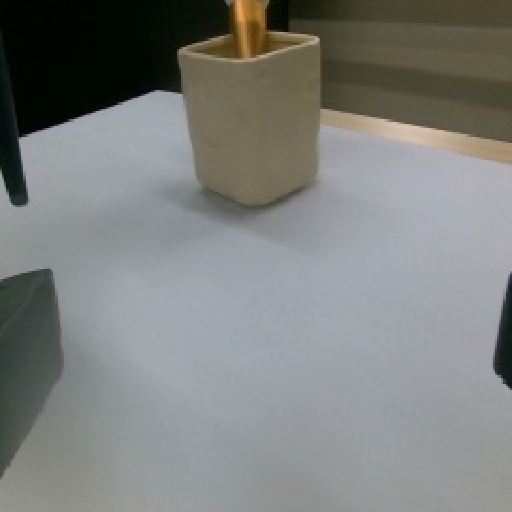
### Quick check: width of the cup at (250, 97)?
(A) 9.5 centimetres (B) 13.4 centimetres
A

